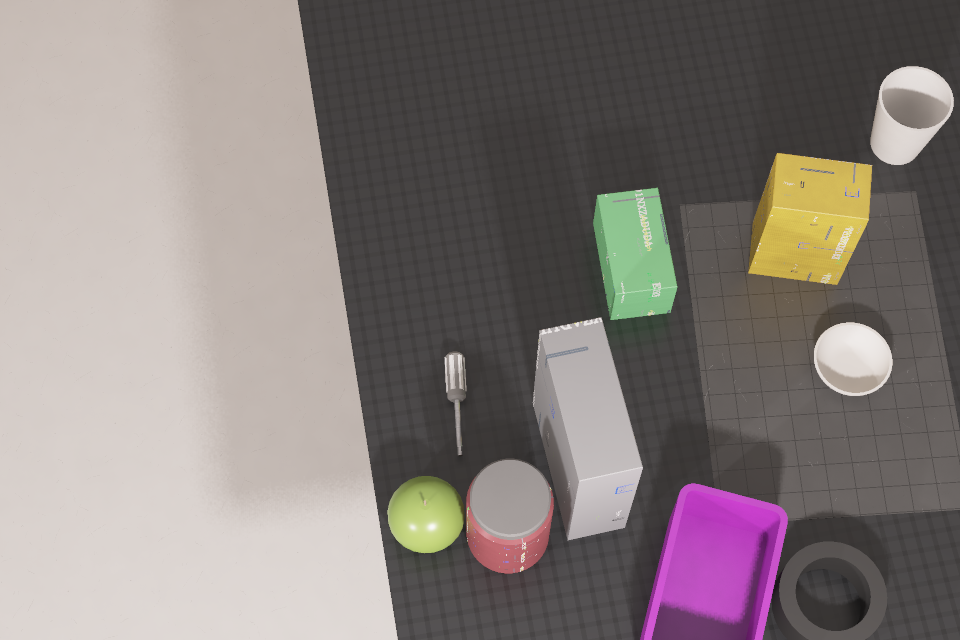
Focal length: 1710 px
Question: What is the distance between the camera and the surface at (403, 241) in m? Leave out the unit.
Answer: 1.93

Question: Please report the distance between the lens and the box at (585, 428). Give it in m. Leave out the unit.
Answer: 1.62

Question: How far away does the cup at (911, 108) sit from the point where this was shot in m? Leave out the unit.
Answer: 1.96

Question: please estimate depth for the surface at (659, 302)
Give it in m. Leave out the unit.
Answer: 1.87

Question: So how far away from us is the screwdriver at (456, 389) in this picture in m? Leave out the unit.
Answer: 1.84

